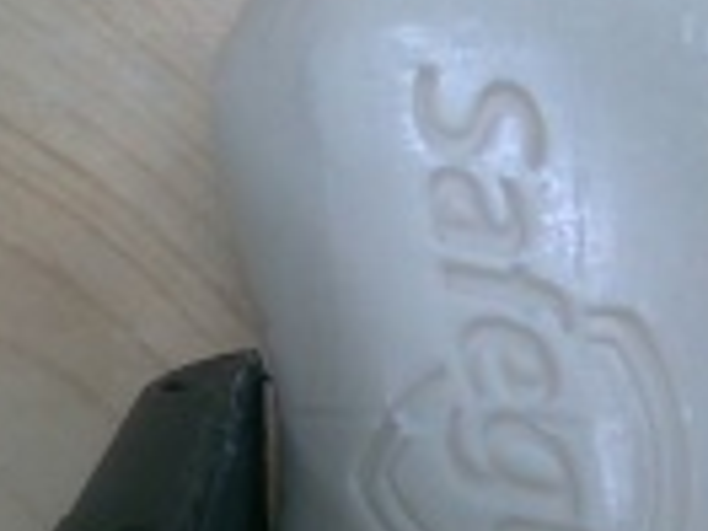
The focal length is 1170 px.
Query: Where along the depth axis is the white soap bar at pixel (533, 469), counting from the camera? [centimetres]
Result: 7.9 cm
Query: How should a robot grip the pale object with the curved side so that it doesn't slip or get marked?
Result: Hold it by its sides with a gentle but steady grip, as it can be slippery and its surface dents easily.
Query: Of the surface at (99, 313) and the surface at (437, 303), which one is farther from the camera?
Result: the surface at (99, 313)
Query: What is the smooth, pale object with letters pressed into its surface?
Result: It is a bar of soap.
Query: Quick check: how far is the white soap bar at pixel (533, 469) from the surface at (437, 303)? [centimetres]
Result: 1.3 cm
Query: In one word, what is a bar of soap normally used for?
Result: Washing
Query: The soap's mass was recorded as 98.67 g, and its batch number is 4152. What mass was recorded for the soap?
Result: 98.67 g
